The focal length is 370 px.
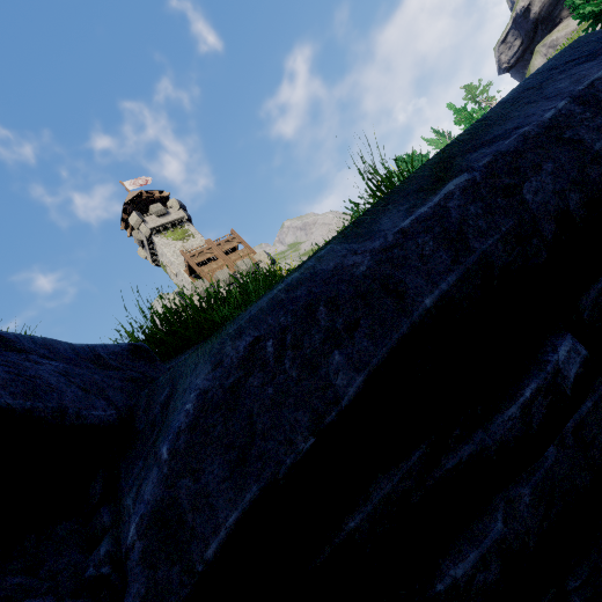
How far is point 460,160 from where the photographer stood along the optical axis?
226 centimetres

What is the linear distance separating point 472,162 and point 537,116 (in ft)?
1.75

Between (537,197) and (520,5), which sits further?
(520,5)

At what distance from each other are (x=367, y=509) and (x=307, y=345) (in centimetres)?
86

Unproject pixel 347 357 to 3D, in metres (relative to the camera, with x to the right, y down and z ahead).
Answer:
(0.21, 0.25, 1.62)

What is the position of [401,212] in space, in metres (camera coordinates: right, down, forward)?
(0.55, -0.48, 2.04)

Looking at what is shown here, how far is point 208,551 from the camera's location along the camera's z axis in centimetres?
153

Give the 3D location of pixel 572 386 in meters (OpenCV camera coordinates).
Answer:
(1.39, 0.44, 1.83)

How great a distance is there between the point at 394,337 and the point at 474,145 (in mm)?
1523

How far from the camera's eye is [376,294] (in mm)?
1692

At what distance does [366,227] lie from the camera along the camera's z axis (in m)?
2.11

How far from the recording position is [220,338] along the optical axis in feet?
6.58

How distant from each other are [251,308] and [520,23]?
9352 centimetres

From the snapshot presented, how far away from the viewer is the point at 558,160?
1943 millimetres

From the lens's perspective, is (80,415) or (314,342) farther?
(80,415)

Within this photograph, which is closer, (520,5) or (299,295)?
(299,295)

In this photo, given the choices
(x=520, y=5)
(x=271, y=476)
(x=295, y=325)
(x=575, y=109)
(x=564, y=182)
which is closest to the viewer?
(x=271, y=476)

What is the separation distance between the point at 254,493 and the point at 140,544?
63 cm

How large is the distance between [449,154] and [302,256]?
3036 inches

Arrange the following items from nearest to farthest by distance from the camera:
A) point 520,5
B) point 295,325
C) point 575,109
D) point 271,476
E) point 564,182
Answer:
point 271,476, point 295,325, point 564,182, point 575,109, point 520,5

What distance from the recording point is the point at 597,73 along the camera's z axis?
92.2 inches

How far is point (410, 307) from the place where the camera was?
5.39 ft

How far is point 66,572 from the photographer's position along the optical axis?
169cm
